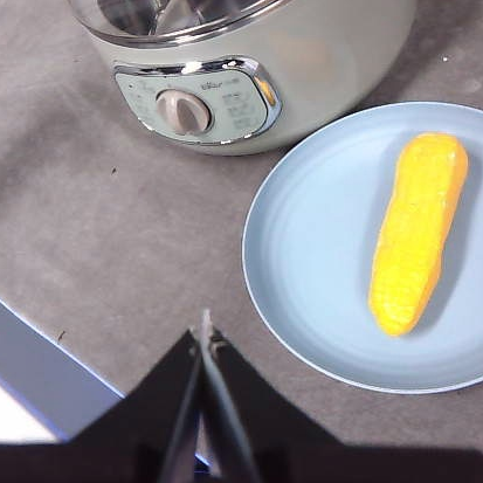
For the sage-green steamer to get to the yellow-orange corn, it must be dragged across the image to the right.
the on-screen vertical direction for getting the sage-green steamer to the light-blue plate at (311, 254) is down
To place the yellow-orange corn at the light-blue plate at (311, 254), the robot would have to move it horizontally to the left in the image.
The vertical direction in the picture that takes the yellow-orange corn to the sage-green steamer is up.
